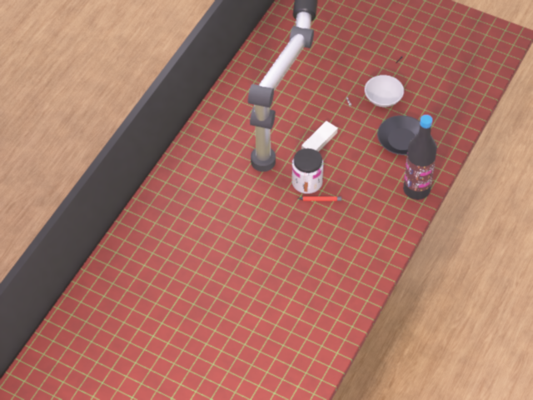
A string stretched from point (72, 208) to the plate at pixel (398, 133) would measure 0.98 meters.
The depth of the bottle at pixel (420, 162) is 3.68 meters.
In the real scene, the block at pixel (321, 137) and the bottle at pixel (420, 162) are separated by 0.36 meters, point to point.
A string stretched from the jar at pixel (307, 171) to point (404, 135) would measure 0.36 meters.
The plate at pixel (398, 133) is at a depth of 3.95 meters.
Relative to the camera, the block at pixel (321, 137) sits at a depth of 3.92 meters.
